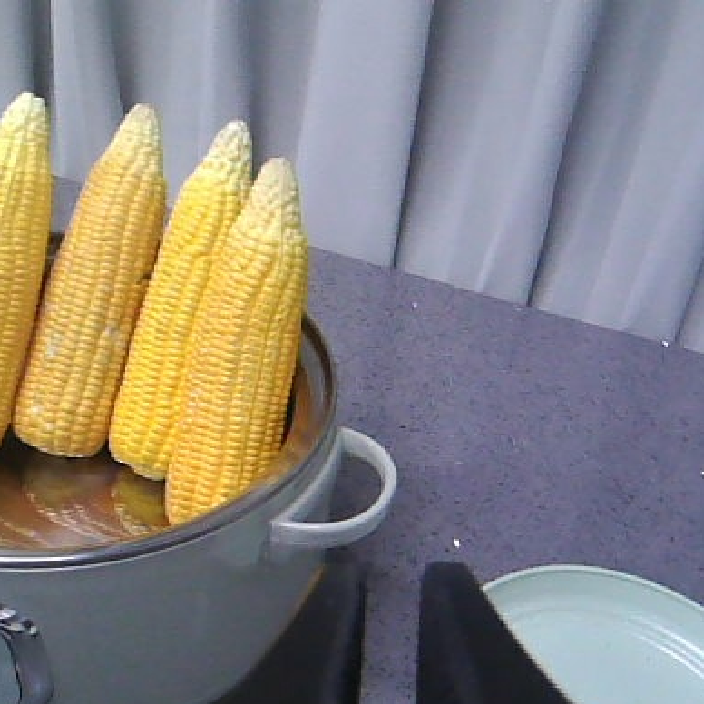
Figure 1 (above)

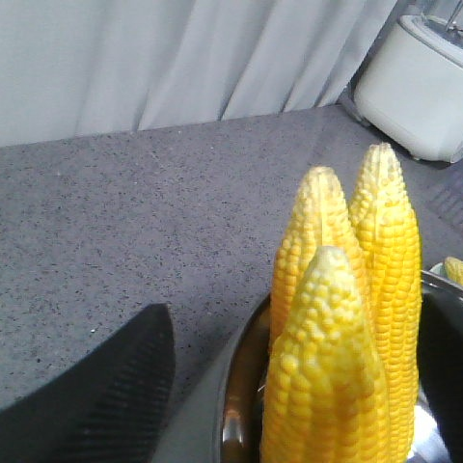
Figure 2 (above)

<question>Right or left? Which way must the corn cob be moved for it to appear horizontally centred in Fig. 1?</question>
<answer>right</answer>
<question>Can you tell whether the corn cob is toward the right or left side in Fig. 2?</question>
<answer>right</answer>
